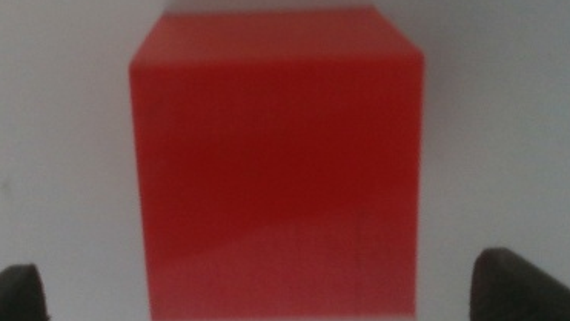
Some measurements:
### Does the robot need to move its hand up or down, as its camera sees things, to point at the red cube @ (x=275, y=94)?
Up.

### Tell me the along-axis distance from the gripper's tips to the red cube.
About 10 mm.

